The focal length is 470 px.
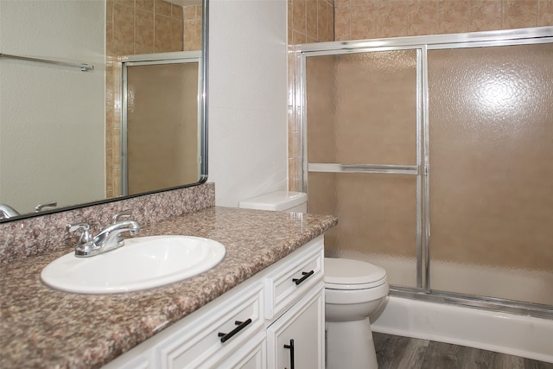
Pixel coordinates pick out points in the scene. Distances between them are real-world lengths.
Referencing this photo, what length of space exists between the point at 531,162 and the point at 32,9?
7.82 ft

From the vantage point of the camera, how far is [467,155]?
2582 mm

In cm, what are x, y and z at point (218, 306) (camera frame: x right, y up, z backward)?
(-13, -27, -103)

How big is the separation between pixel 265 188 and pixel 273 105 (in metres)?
0.47

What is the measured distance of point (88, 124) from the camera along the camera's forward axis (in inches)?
53.9

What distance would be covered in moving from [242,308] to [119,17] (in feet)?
3.24

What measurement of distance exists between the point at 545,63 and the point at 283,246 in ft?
6.38

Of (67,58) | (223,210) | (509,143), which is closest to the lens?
(67,58)

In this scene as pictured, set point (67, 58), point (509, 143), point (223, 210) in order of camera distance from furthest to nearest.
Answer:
point (509, 143)
point (223, 210)
point (67, 58)

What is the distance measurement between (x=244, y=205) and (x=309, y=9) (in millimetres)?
1585

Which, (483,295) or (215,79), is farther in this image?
(483,295)

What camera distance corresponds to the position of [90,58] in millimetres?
1356

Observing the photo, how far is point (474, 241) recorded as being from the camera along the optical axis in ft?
8.57

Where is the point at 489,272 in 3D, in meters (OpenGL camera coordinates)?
(1.19, -0.49, -2.62)

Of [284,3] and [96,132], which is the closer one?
[96,132]

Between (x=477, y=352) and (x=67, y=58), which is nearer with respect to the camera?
(x=67, y=58)

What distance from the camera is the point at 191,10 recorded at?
188cm

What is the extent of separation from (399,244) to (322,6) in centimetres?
177

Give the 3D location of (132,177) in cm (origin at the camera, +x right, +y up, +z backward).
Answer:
(-48, 2, -156)

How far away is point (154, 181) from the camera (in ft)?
5.47

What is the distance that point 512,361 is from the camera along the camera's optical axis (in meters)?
2.41

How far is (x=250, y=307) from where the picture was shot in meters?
1.20

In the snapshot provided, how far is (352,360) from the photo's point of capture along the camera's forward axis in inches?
87.8
